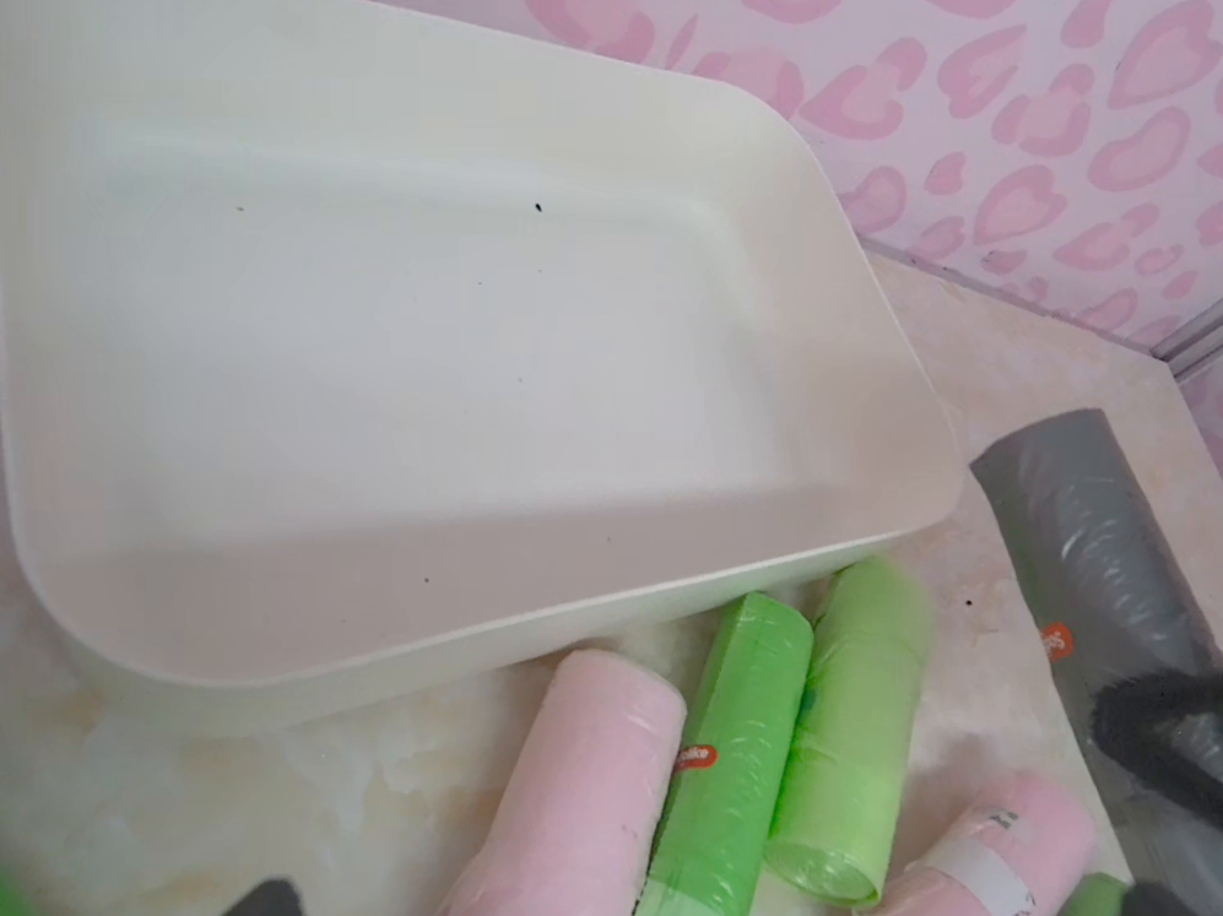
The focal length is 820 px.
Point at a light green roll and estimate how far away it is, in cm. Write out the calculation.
Pixel: (844, 780)
Endpoints: (799, 717), (909, 741)
Size in pixels = √((909 - 799)² + (741 - 717)²) = 113 px
Actual size ≈ 4.7 cm
Depth = focal length · actual size / size in pixels = 820 · 4.7 / 113 = 34.1 cm
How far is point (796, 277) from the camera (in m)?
0.483
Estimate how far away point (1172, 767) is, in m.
0.214
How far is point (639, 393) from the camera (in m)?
0.413
